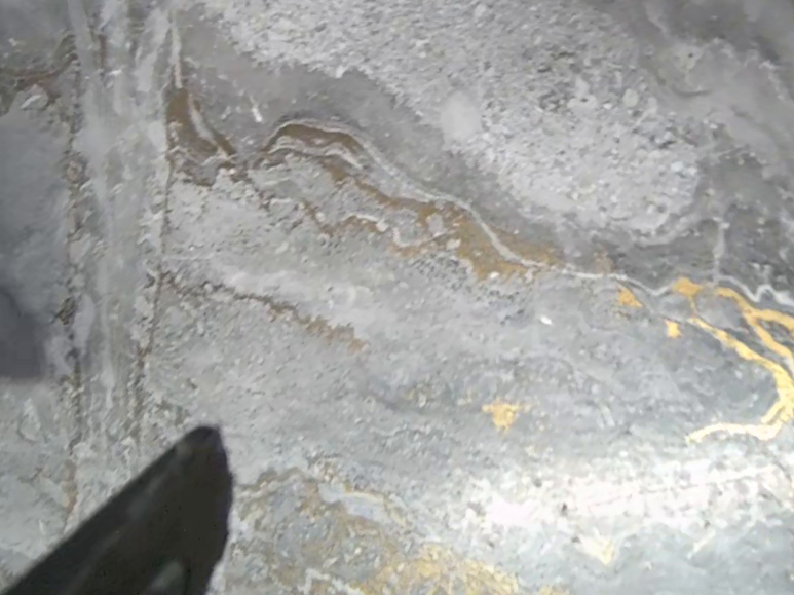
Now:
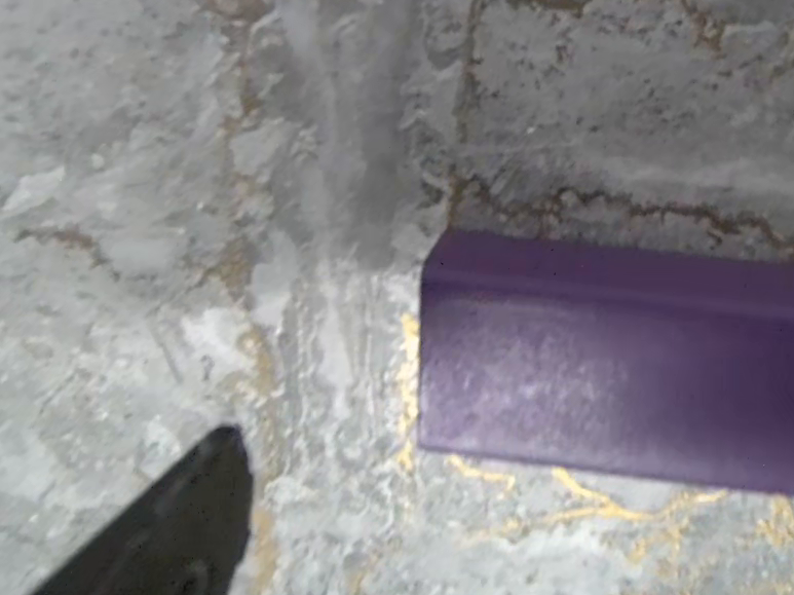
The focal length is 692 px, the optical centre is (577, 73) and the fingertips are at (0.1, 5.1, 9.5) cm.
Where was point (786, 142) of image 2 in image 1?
[300, 263]
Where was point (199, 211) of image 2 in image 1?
[54, 281]
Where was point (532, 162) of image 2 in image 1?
[192, 266]
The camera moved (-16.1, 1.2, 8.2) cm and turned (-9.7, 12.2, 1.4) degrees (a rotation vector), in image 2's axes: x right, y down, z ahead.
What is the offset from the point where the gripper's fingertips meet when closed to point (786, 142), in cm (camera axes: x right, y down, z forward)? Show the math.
In image 1: (300, 263)
Lens distortion: small
With the camera's turn undone = (300, 263) rotated by (9.7, -12.2, -1.4) degrees = (128, 165)
Shift in x = 128 - 786 = -658 px
Pixels from centre = 128 - 577 = -449 px
Depth = (focal length × move right - pixels from centre × move ahead) / shift = (692 × (-16.1) - (-449) × 8.2) / (-658) = (-11141.2 - (-3681.8)) / (-658) = -7459.4 / (-658) = 11.3 cm
Right of the camera = (x - centre x) × depth / focal length = (786 - 577) × 11.3 / 692 = 3.4 cm
Down from the camera = (y - centre y) × depth / focal length = (142 - 73) × 11.3 / 692 = 1.1 cm
Offset = (right, down, depth) - fingertips = (3.4, 1.1, 11.3) - (0.1, 5.1, 9.5) = (3.3, -4.0, 1.8) cm
Between the fingers? no
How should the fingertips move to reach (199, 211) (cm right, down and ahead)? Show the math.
In image 1: (54, 281)
Lens distortion: small
With the camera's turn undone = (54, 281) rotated by (9.7, -12.2, -1.4) degrees = (-189, 205)
Shift in x = -189 - 199 = -388 px
Pixels from centre = -189 - 577 = -766 px
Depth = (focal length × move right - pixels from centre × move ahead) / shift = (692 × (-16.1) - (-766) × 8.2) / (-388) = (-11141.2 - (-6281.2)) / (-388) = -4860 / (-388) = 12.5 cm
Right of the camera ≈ -6.9 cm
Down from the camera ≈ 2.3 cm
Offset = (right, down, depth) - fingertips = (-6.9, 2.3, 12.5) - (0.1, 5.1, 9.5) = (-7.0, -2.8, 3.0) cm
Between the fingers? no
